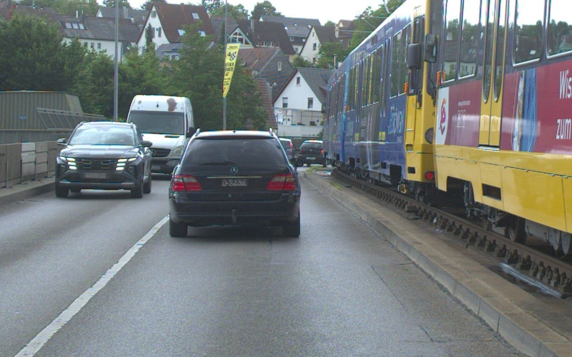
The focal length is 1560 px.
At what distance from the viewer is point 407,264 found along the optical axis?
17.7 meters

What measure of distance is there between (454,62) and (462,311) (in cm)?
747

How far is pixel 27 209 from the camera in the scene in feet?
92.7

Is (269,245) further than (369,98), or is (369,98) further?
(369,98)

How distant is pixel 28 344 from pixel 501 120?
20.0ft

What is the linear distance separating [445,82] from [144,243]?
444 cm

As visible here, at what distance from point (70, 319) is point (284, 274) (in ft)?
14.4

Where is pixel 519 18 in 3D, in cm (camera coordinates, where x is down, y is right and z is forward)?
(-151, 223, 1486)

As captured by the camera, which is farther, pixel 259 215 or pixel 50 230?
pixel 50 230

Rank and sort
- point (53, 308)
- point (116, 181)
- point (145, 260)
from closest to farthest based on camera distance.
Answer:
point (53, 308)
point (145, 260)
point (116, 181)

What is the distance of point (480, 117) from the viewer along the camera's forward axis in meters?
17.2

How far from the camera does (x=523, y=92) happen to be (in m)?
14.2

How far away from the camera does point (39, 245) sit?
19969 mm

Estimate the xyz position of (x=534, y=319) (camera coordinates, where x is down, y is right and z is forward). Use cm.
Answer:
(102, 181, 1135)

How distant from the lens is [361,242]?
20869 mm

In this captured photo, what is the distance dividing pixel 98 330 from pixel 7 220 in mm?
13529

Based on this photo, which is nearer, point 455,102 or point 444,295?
point 444,295

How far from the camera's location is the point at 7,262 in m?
17.7

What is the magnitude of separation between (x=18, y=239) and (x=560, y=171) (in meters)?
10.4

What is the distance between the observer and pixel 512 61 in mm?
15174

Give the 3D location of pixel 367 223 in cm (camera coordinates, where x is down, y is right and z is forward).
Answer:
(72, 131, 2502)

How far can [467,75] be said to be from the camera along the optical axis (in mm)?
18820

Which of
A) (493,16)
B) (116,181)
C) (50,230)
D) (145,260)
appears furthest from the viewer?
(116,181)
